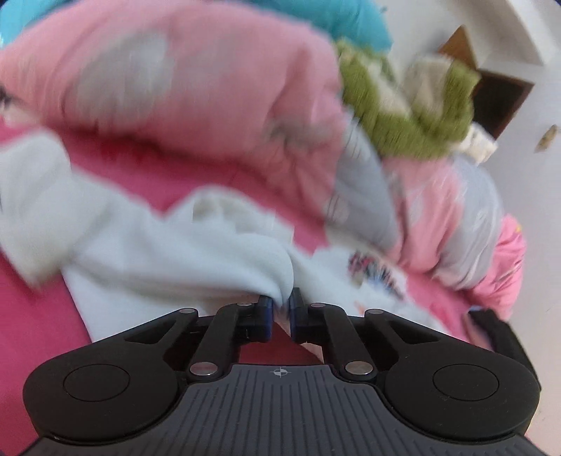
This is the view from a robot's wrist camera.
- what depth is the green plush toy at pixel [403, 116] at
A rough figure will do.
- 31 centimeters
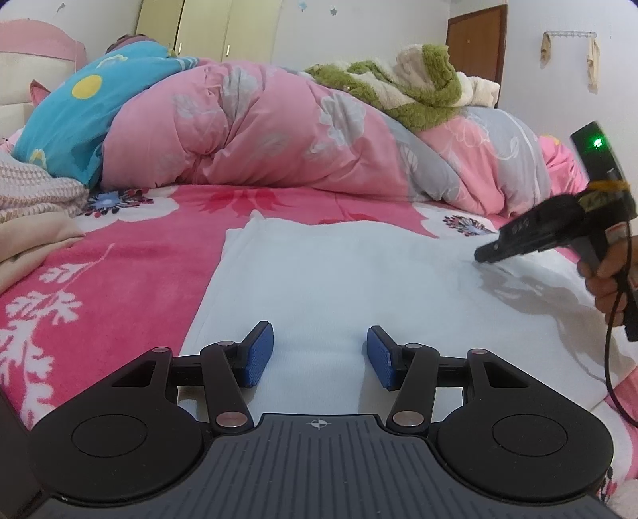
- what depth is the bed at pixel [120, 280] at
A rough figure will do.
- 19 centimeters
